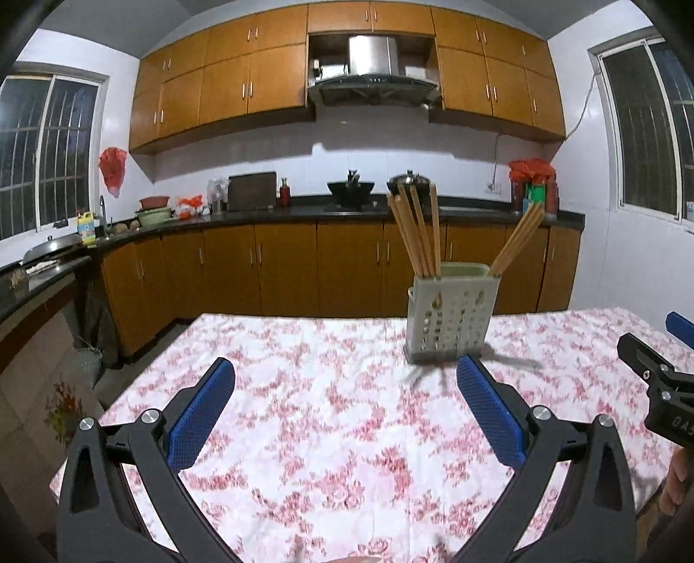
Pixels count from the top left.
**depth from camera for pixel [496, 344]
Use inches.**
roughly 16.8 in

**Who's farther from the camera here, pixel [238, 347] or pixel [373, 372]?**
pixel [238, 347]

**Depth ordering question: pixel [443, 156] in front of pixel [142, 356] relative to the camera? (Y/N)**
N

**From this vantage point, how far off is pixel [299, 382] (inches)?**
roughly 14.1 in

